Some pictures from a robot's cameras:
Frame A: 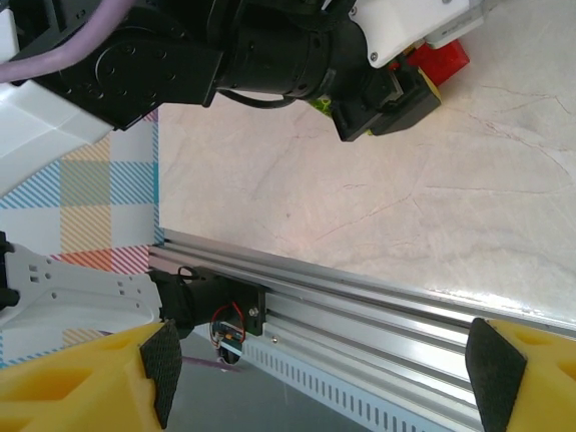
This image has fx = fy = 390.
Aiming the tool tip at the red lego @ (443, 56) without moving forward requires 4.0 inches right and 1.2 inches up.
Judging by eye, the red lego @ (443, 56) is 12.5 inches from the camera.
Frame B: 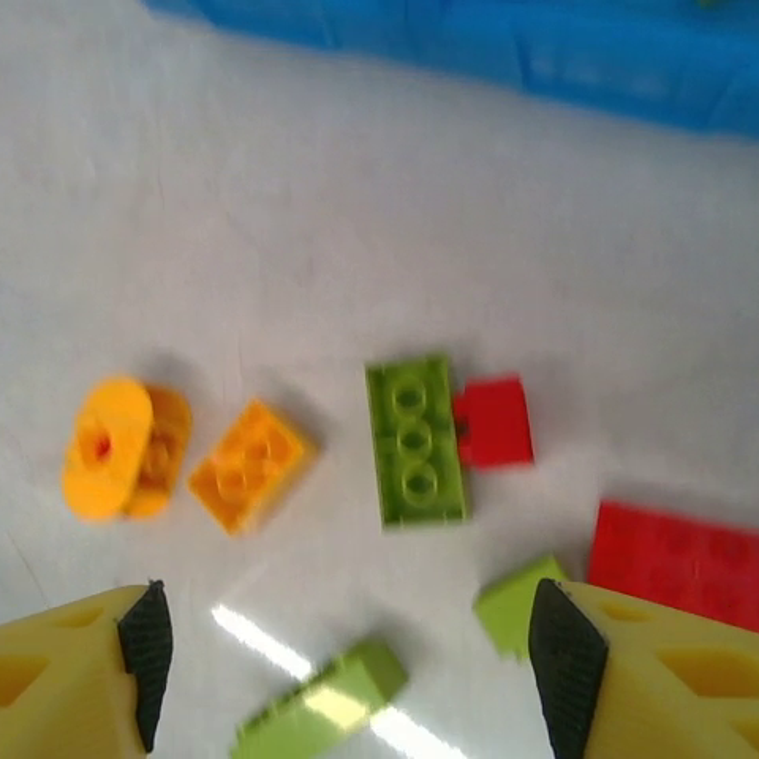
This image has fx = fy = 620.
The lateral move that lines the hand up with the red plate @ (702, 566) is 4.5 inches right.
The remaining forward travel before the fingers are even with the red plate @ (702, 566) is 3.3 inches.
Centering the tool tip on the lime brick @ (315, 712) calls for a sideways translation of 0.4 inches left.
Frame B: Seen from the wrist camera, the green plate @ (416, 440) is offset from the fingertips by 1.1 inches right.
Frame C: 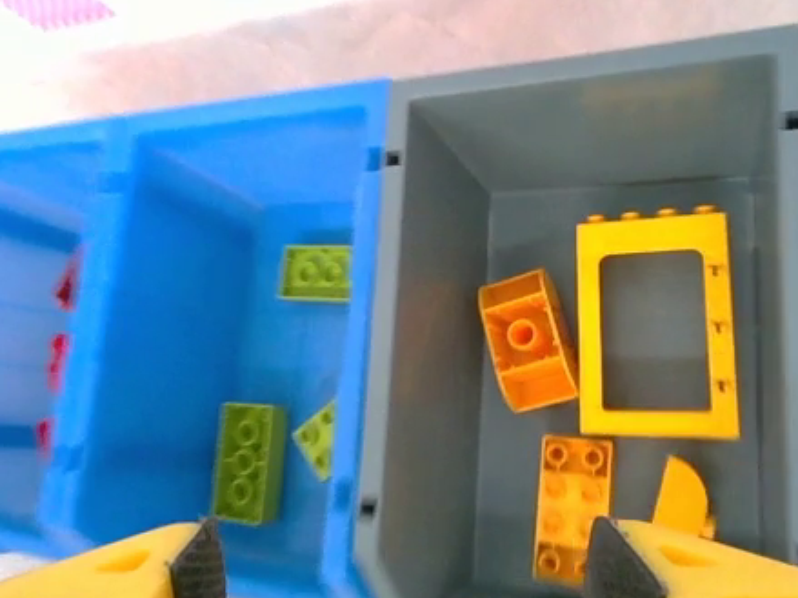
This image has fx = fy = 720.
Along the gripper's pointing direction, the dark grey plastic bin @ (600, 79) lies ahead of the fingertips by 8.0 inches.
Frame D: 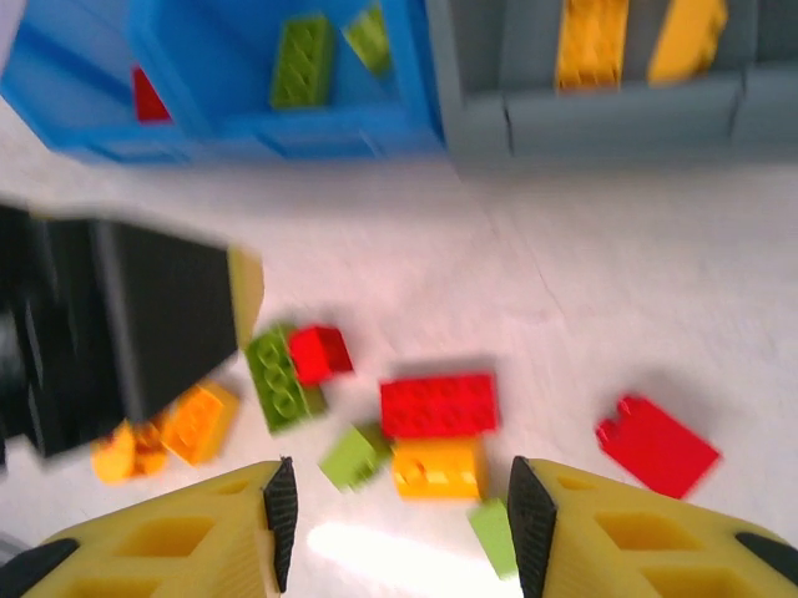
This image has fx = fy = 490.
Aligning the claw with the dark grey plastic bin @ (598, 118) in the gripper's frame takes 3.5 inches right and 2.0 inches up.
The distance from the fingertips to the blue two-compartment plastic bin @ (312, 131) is 9.1 inches.
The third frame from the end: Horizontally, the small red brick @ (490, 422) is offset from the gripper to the right.
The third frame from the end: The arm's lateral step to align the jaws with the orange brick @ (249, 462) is 1.5 inches left.
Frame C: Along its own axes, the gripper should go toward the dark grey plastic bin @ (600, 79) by 2.9 inches right and 1.0 inches up.
